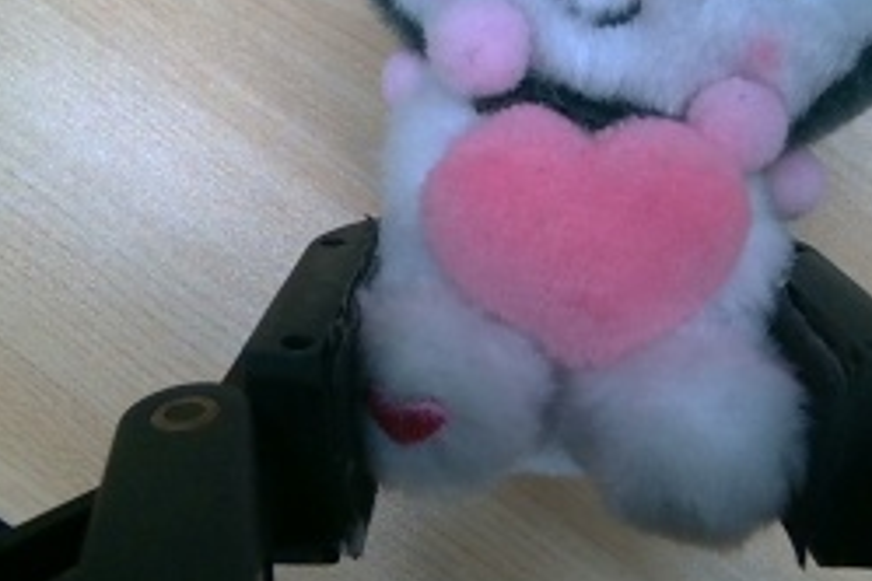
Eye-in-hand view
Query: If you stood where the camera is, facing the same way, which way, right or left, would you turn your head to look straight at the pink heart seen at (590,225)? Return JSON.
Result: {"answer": "right"}
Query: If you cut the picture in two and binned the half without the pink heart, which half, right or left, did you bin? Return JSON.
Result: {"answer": "left"}
